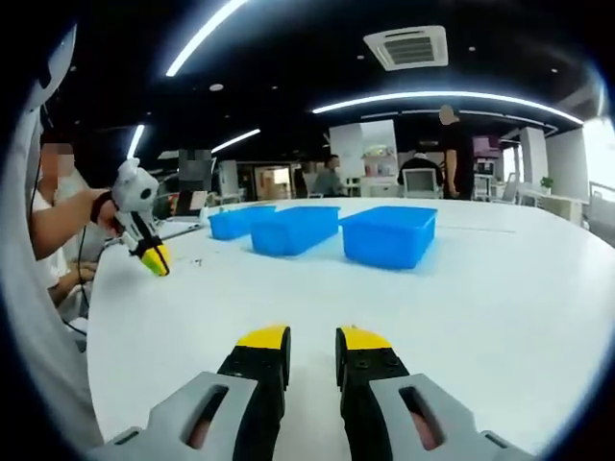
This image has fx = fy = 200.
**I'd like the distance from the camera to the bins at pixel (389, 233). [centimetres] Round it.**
It's roughly 23 cm from the lens.

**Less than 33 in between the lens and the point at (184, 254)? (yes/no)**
Yes

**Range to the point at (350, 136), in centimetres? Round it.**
Roughly 416 cm from the viewpoint.

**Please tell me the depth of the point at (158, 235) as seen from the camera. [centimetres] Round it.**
Around 28 cm.

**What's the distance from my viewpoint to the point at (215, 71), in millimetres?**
That's 1945 mm.

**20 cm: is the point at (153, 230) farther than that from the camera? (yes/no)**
Yes

